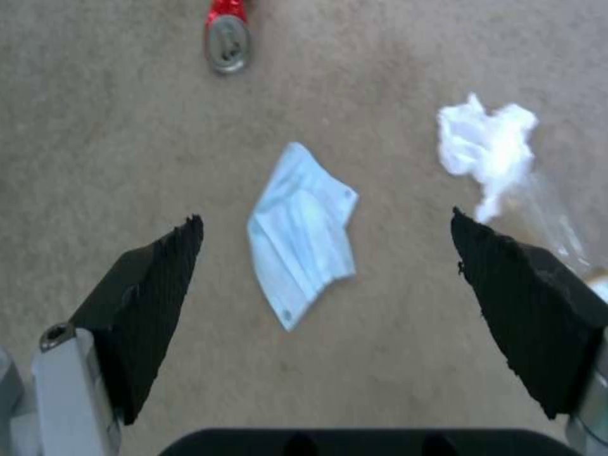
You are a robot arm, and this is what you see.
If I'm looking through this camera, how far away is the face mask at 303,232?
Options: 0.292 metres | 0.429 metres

0.292 metres

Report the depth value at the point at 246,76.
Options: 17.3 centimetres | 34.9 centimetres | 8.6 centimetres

34.9 centimetres

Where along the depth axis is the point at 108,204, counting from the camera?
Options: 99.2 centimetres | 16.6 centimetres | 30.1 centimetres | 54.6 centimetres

30.1 centimetres

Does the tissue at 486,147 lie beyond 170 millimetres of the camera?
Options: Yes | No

Yes

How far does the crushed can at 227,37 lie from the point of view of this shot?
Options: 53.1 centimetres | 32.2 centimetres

32.2 centimetres

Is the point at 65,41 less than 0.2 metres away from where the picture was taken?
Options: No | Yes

No

